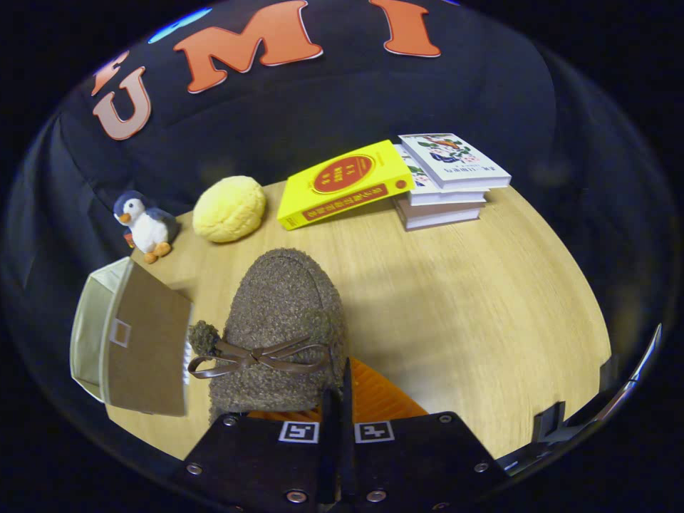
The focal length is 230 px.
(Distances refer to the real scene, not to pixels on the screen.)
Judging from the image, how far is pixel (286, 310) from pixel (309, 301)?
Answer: They're about 1.5 cm apart.
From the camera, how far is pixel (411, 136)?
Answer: Depth: 49.4 cm.
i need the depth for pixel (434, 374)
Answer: The depth is 24.6 cm.
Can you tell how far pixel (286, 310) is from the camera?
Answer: Its depth is about 13.3 cm.
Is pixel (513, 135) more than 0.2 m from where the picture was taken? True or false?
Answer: True
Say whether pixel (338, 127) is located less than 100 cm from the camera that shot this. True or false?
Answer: True
